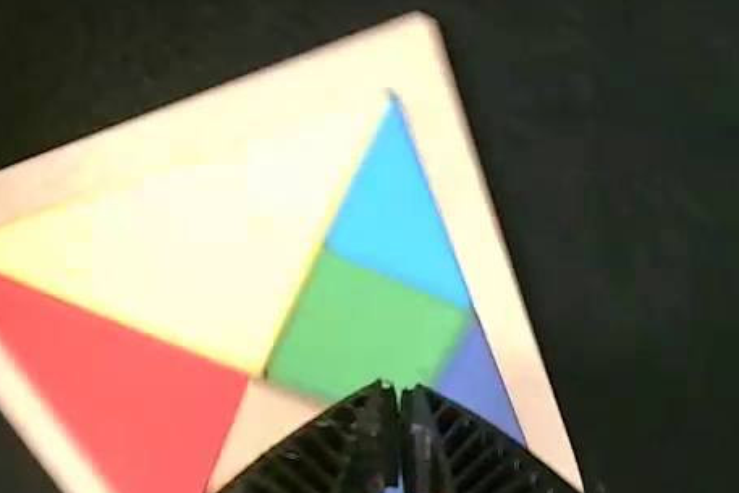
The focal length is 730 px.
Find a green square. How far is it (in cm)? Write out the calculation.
Position in the image: (359, 327)
Endpoints: (291, 312), (435, 375)
Size in pixels = sqrt((435 - 291)^2 + (375 - 312)^2) = 157 px
True size ≈ 3.6 cm
Depth = focal length * true size / size in pixels = 730 * 3.6 / 157 = 16.7 cm
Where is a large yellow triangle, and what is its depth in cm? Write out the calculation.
Position in the image: (193, 256)
Endpoints: (168, 173), (237, 367)
Size in pixels = sqrt((237 - 168)^2 + (367 - 173)^2) = 206 px
True size ≈ 4.6 cm
Depth = focal length * true size / size in pixels = 730 * 4.6 / 206 = 16.3 cm
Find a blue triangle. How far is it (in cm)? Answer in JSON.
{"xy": [387, 227], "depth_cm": 15.5}
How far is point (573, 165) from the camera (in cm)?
15.4
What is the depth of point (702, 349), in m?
0.174
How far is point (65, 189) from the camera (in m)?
0.148
